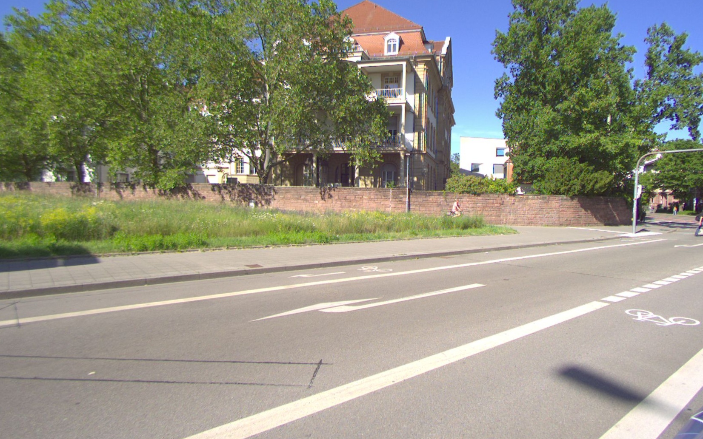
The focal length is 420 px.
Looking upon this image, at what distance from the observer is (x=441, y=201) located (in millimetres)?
29750

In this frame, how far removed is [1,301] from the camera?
6.61m

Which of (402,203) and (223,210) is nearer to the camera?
(223,210)

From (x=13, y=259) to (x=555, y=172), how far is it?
1287 inches

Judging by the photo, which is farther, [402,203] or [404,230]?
[402,203]

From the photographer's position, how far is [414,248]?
544 inches

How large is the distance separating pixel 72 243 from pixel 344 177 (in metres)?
38.7

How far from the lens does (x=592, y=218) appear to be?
3268 cm

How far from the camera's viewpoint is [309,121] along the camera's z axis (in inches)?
1396

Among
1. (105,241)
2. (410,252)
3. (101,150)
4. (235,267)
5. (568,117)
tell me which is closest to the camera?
(235,267)

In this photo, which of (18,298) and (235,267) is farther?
(235,267)

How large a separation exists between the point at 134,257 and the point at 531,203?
27.4 m

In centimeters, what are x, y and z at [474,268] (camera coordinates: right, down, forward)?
(305, 118, 1039)

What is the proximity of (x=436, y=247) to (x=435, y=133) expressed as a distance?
129 feet

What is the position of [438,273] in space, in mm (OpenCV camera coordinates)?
(2013, 1182, 9695)

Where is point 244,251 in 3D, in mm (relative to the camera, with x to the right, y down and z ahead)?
(-2917, 842, 11758)

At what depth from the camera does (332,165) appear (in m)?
44.6

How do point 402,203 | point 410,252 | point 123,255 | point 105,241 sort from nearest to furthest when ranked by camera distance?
point 123,255, point 105,241, point 410,252, point 402,203

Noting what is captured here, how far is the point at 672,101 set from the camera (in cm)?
2979

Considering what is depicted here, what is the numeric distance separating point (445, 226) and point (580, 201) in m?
17.2

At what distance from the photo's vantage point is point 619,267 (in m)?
10.9

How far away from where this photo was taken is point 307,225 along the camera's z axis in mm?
15895

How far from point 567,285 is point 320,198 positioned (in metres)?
24.2
